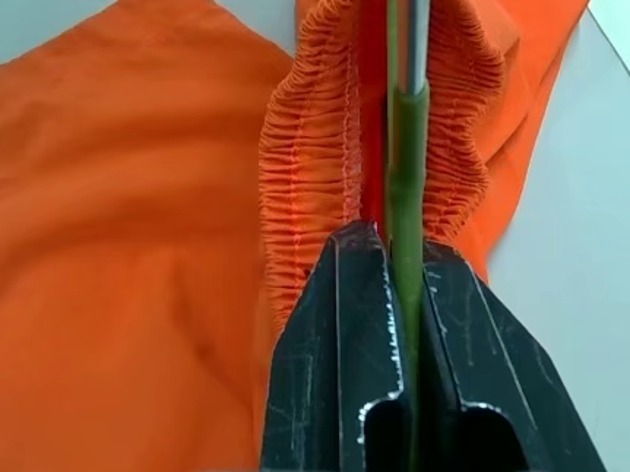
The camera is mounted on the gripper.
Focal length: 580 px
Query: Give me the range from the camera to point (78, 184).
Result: The depth is 215 mm.
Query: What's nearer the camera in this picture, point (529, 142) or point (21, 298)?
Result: Point (21, 298), it seems.
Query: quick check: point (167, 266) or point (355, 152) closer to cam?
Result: Closer: point (355, 152)
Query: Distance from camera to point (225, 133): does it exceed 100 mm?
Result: Yes.
